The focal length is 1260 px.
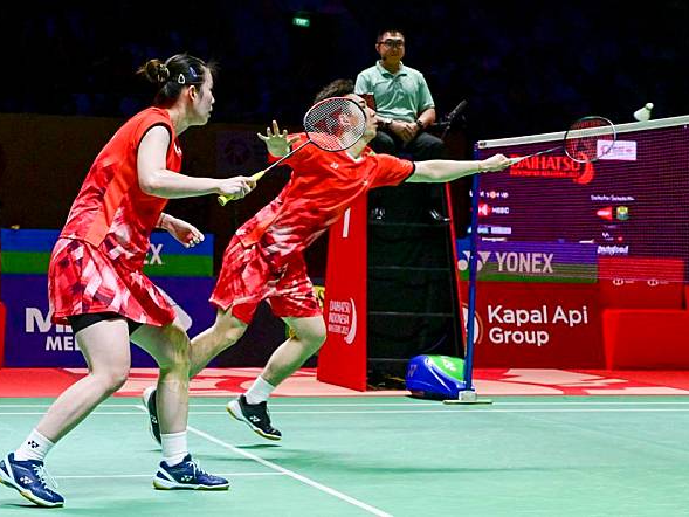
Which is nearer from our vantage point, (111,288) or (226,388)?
(111,288)

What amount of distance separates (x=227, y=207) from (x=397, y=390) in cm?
555

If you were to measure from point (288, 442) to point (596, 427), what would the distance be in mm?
2106

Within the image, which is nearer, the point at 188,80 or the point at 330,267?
the point at 188,80

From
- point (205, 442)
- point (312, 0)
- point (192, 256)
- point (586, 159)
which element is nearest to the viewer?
point (205, 442)

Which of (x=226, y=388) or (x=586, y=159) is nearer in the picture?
(x=586, y=159)

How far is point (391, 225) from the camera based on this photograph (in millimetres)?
10368

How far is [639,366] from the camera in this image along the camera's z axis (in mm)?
12658

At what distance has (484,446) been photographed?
696 cm

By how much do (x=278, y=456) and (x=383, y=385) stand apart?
4.02 meters

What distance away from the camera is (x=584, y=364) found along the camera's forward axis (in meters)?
12.6

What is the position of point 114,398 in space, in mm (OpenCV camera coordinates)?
(-1696, 1029, 9299)

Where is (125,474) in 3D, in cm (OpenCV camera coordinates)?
(-100, 98, 576)

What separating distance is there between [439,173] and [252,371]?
5.43 m

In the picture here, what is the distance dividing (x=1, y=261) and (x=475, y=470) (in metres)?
7.14

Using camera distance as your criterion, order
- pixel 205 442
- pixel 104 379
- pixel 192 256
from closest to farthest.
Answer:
1. pixel 104 379
2. pixel 205 442
3. pixel 192 256

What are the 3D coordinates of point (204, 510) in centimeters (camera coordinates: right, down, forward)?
(-54, 97, 486)

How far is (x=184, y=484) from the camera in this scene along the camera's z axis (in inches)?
208

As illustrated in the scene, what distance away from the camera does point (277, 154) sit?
271 inches

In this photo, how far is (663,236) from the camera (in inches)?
469

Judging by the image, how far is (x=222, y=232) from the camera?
1527 centimetres

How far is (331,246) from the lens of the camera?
34.8 ft

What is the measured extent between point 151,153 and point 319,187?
2486mm
